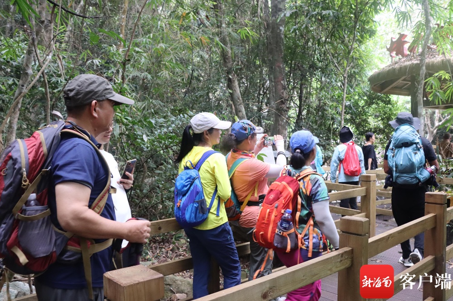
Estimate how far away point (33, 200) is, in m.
1.377
